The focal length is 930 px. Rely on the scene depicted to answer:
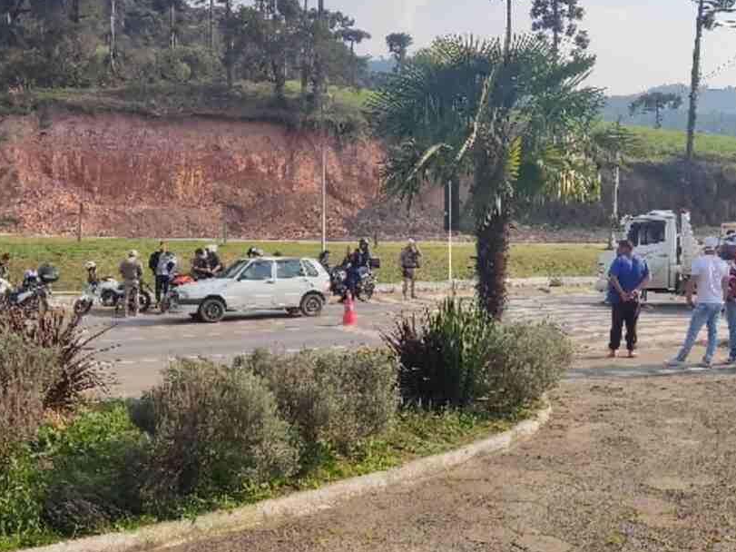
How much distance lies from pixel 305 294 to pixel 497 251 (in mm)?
10531

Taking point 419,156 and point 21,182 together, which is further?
point 21,182

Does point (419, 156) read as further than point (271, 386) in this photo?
Yes

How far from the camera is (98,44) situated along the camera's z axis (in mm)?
60736

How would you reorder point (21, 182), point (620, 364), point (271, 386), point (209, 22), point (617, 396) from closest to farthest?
point (271, 386)
point (617, 396)
point (620, 364)
point (21, 182)
point (209, 22)

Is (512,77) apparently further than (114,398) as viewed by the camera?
Yes

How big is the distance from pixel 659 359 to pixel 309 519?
331 inches

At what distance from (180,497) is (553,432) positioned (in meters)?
3.71

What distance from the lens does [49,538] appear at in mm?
4927

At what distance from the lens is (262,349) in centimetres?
720

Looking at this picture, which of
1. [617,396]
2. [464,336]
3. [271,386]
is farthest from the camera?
[617,396]

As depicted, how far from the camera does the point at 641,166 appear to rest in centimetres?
5866

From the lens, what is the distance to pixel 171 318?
20416 mm

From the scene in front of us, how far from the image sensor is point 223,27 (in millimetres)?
54129

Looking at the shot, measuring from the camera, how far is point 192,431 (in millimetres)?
5577

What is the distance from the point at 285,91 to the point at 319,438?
51196 mm

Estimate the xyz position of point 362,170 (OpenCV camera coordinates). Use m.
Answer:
(-0.30, -6.03, 53.29)

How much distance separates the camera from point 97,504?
524 cm

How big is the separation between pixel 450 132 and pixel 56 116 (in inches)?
1664

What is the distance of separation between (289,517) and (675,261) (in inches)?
705

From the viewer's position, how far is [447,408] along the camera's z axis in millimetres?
7915

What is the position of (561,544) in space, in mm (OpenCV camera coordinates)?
(1087, 1508, 5216)

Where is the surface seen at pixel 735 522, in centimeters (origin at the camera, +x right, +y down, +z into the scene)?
(222, 149, 557)
